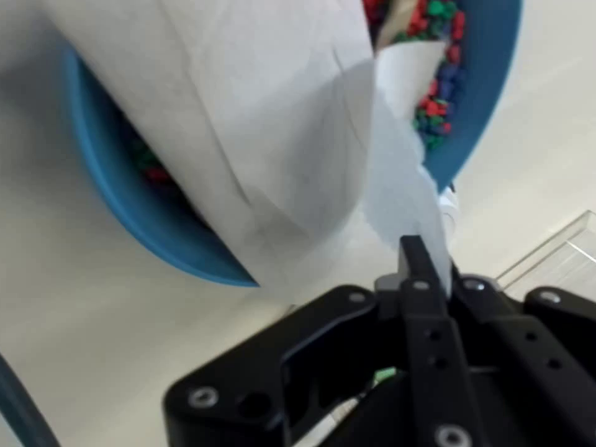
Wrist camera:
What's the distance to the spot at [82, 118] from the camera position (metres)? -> 0.137 metres
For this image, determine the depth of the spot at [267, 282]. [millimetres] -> 208 millimetres
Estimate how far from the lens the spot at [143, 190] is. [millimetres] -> 174 millimetres
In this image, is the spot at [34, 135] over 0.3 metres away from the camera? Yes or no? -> no
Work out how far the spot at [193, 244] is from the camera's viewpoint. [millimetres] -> 190 millimetres
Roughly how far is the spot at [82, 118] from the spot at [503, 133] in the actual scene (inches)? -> 12.3 inches
